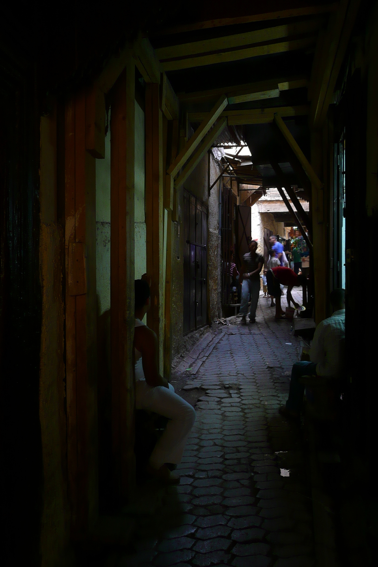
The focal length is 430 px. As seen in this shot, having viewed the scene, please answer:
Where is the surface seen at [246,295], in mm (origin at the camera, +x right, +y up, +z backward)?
(1505, -305, -11128)

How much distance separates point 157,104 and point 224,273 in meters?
8.12

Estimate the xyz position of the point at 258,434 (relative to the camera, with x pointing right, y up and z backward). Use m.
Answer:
(0.67, -1.45, -4.08)

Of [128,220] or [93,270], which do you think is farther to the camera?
[128,220]

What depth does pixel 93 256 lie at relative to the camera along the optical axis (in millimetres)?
2513

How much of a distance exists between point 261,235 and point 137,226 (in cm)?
1599

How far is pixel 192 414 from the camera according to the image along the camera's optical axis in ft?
10.2

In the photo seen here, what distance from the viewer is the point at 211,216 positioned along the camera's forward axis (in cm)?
1014

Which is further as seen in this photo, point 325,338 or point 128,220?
point 325,338

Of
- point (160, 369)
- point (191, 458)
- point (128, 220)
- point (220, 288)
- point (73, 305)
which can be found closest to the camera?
point (73, 305)

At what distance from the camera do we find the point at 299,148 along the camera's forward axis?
552 centimetres

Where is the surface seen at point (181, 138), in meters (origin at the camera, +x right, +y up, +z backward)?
(-0.10, 1.90, -5.60)

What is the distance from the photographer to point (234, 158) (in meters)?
12.2

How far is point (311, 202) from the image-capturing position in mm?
5970

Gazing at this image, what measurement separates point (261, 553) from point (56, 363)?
1.57 metres

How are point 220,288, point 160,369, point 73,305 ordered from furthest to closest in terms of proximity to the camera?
point 220,288
point 160,369
point 73,305

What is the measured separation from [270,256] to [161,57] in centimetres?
1086

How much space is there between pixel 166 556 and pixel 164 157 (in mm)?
4232

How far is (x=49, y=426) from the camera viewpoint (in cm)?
223

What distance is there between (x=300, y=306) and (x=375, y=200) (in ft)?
33.5

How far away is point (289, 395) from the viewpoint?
455cm

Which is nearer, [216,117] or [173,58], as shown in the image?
[173,58]

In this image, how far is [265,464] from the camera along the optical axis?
11.4 ft
